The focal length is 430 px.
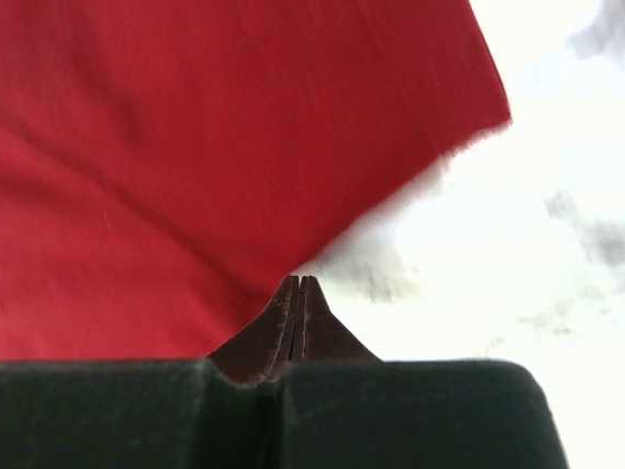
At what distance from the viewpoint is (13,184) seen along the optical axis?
0.507 feet

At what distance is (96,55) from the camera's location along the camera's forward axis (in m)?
0.130

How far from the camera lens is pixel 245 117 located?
0.134 metres

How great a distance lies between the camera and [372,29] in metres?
0.117

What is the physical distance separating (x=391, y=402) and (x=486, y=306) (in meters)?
0.143

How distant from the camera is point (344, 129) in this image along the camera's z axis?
0.432 ft

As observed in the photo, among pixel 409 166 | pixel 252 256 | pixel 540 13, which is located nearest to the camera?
pixel 540 13

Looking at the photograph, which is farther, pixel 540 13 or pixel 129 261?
pixel 129 261

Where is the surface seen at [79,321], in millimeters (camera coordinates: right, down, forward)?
(-99, 37, 182)

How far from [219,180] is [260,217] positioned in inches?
0.74

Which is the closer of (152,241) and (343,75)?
(343,75)

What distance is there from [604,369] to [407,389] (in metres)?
0.183

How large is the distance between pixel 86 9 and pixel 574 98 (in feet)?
0.475

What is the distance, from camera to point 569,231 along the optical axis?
141 millimetres

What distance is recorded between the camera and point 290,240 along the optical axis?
0.504ft

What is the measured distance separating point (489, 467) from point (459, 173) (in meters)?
0.117

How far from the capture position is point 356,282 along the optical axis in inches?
6.38

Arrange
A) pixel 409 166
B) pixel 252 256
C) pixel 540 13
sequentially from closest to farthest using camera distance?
1. pixel 540 13
2. pixel 409 166
3. pixel 252 256

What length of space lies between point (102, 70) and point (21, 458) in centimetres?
13.0

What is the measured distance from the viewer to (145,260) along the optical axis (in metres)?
0.165

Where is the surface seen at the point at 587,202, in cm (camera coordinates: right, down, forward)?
(8.9, -1.0, 13.5)

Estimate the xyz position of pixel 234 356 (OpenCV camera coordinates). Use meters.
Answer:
(-0.014, 0.023, 0.080)

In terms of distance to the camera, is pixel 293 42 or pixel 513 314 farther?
pixel 513 314
